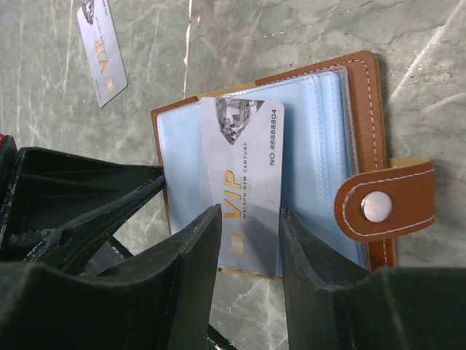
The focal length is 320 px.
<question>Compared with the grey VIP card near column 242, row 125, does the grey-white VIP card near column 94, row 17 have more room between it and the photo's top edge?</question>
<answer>no</answer>
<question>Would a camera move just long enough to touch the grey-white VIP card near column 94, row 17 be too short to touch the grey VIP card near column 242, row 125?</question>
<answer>no</answer>
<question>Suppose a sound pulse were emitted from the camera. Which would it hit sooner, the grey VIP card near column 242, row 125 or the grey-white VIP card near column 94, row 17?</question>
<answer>the grey VIP card</answer>
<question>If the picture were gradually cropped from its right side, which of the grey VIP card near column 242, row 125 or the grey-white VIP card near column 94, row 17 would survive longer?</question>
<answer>the grey-white VIP card</answer>
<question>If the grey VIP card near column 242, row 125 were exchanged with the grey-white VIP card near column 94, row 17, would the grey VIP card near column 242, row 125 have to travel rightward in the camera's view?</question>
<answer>no</answer>
